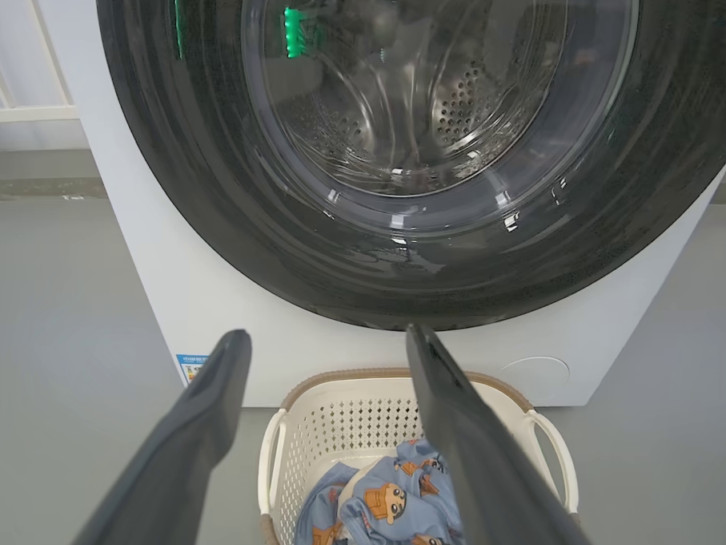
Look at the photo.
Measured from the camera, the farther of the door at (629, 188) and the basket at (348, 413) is the basket.
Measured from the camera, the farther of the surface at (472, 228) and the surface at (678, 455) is the surface at (678, 455).
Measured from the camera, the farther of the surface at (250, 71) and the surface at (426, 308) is the surface at (426, 308).
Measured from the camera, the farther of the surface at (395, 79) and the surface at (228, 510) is the surface at (228, 510).
